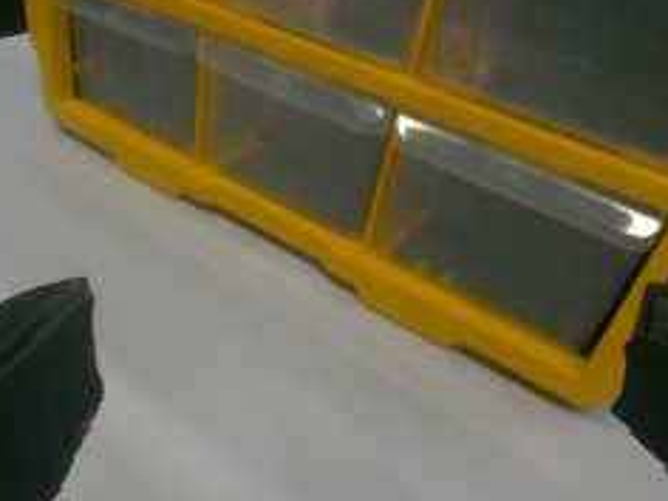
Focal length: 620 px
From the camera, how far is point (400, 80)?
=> 27.7 centimeters
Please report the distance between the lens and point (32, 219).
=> 34.3 centimeters
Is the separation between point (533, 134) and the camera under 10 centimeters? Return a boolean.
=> False
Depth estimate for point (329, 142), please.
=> 31.8 centimeters
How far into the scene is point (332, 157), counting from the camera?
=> 32.1 centimeters
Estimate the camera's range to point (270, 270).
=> 34.3 centimeters
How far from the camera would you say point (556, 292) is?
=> 28.3 centimeters
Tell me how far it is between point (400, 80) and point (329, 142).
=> 5.6 centimeters
